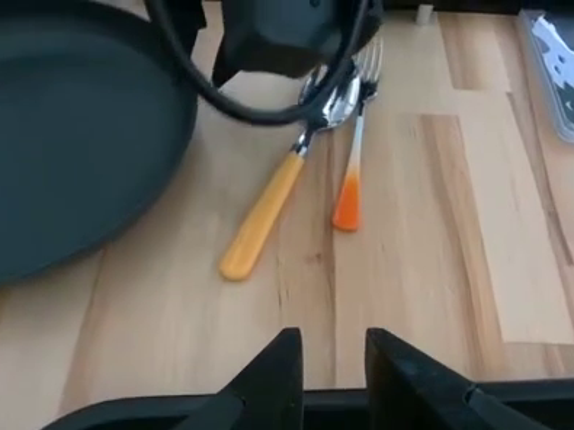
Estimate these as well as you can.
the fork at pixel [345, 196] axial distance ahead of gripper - 20.2 centimetres
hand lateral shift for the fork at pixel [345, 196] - 2.1 centimetres right
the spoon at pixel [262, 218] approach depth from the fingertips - 18.5 centimetres
